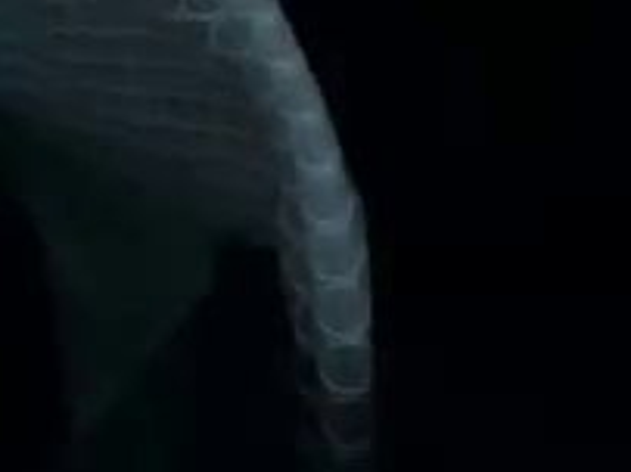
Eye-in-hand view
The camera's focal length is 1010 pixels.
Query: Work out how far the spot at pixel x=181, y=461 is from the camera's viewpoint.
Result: about 6.3 cm
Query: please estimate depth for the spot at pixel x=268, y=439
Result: about 6.7 cm
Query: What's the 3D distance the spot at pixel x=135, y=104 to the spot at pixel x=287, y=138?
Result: about 2.0 cm
